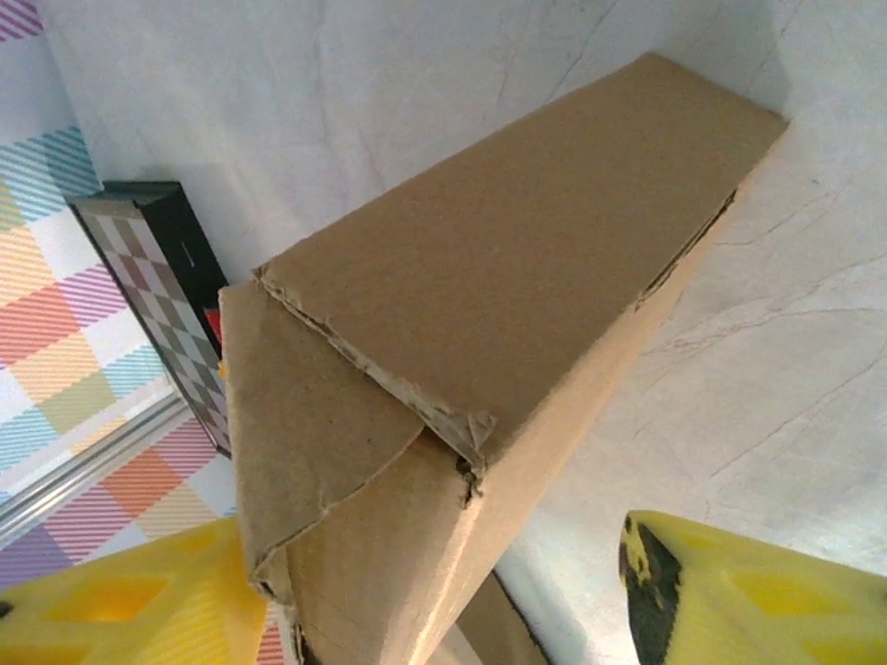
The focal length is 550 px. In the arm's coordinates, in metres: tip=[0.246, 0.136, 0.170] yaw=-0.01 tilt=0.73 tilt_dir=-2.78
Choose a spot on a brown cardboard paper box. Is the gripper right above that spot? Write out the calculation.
Brown cardboard paper box: pixel (426, 353)
Spot straight below the gripper: (740, 202)
Error right in the picture ≈ -0.011 m
Error up in the picture ≈ 0.030 m (measured parallel to the ground, though from here the point appears below the landing spot)
Picture right, in the arm's axes = (cos(yaw), sin(yaw)) = (cos(-0.01), sin(-0.01)) = (1.000, -0.010)
Picture up, in the arm's axes = (-sin(yaw), cos(yaw)) = (0.010, 1.000)
Move = error right * picture right + error up * picture up = -0.011 * (1.000, -0.010) + 0.030 * (0.010, 1.000) = (-0.011, 0.030) m
Goal = tip + move = (0.246, 0.136) + (-0.011, 0.030) = (0.235, 0.166) m
Distance to move = sqrt((-0.011)^2 + 0.030^2) = 0.032 m
Lined up (within 0.02 m)? 0.032 >= 0.02, so no
